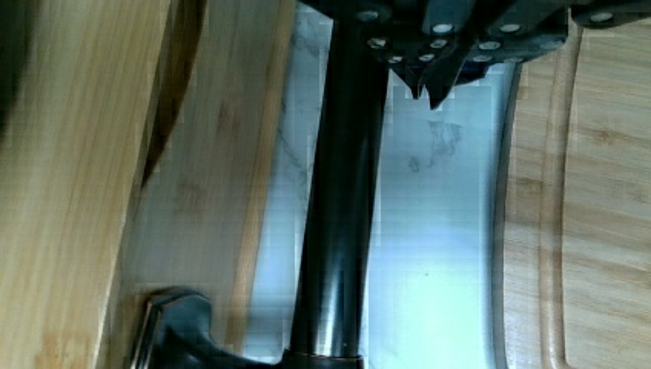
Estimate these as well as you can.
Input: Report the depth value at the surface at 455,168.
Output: About 23.3 cm.
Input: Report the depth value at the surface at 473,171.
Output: About 23.2 cm.
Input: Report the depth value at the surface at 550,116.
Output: About 22.7 cm.
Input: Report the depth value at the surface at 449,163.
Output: About 23.3 cm.
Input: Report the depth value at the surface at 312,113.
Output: About 24.8 cm.
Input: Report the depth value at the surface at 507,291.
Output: About 21.7 cm.
